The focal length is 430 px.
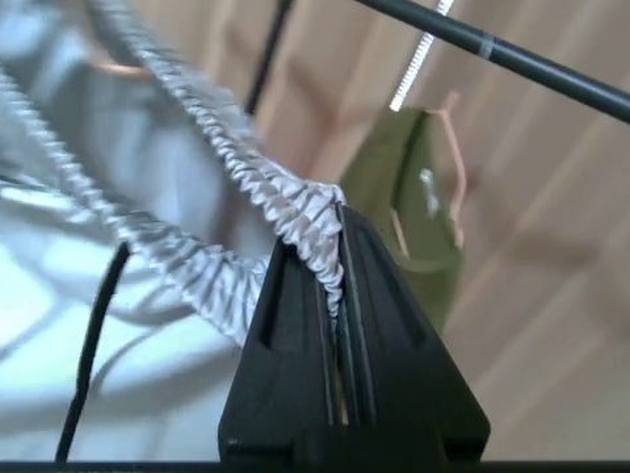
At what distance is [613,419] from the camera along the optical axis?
2.113 feet

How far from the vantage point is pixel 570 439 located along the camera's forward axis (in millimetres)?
695

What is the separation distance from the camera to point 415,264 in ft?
1.42

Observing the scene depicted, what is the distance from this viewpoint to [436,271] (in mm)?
406

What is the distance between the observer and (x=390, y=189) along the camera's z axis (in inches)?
21.46

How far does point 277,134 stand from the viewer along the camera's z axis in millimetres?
873
